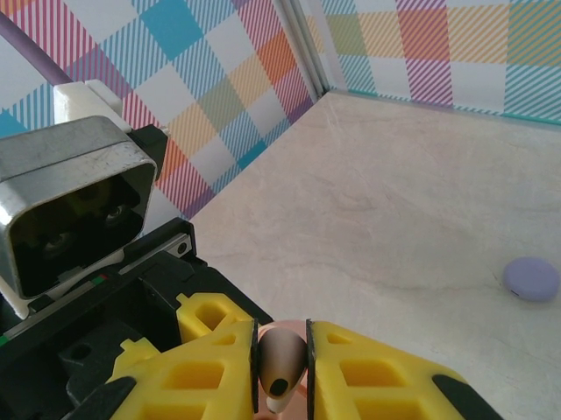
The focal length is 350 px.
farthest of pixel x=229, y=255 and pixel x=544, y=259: pixel x=229, y=255
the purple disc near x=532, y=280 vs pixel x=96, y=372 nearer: pixel x=96, y=372
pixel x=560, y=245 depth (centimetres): 39.4
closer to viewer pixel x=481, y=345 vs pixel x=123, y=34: pixel x=481, y=345
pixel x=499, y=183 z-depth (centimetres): 47.8
